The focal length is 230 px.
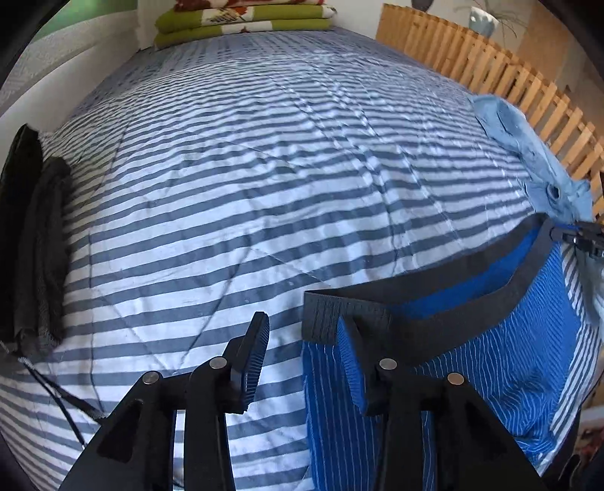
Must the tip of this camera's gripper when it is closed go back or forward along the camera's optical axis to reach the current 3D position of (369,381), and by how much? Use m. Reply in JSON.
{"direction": "back", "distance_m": 0.061}

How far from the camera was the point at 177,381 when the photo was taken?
6.8 cm

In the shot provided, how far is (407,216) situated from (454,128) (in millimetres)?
303

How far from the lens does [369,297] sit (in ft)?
0.52

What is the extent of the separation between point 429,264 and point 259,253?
0.14 meters

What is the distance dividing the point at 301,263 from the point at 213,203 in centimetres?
9.6

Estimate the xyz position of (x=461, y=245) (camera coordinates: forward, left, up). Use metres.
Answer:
(0.195, -0.158, 0.010)

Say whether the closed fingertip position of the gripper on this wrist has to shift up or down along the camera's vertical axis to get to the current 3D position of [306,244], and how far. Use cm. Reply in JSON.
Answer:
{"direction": "up", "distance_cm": 4.3}

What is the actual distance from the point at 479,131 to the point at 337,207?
1.542 feet

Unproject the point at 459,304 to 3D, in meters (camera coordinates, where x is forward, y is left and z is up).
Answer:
(0.158, -0.129, -0.041)

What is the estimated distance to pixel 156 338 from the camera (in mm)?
136

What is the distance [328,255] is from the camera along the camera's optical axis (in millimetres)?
179

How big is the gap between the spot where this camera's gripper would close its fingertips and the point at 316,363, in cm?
3.4

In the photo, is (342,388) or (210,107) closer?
(342,388)

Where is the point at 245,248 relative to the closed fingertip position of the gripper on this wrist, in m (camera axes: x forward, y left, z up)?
(0.045, 0.044, 0.040)

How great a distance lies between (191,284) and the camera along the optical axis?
158mm

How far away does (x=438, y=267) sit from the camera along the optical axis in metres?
0.18

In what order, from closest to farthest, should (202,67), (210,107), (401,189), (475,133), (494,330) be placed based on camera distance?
(494,330) → (401,189) → (210,107) → (475,133) → (202,67)

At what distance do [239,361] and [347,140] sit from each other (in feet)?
0.85

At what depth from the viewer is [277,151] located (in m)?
0.23

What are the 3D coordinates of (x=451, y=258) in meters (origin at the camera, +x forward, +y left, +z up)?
(0.187, -0.139, -0.003)

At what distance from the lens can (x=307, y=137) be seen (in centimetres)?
24.8

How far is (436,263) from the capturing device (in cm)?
18.3

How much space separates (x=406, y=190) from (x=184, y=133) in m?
0.28

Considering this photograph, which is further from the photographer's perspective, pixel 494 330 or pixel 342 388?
pixel 494 330

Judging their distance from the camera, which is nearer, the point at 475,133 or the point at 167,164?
the point at 167,164

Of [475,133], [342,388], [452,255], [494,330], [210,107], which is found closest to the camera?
[342,388]
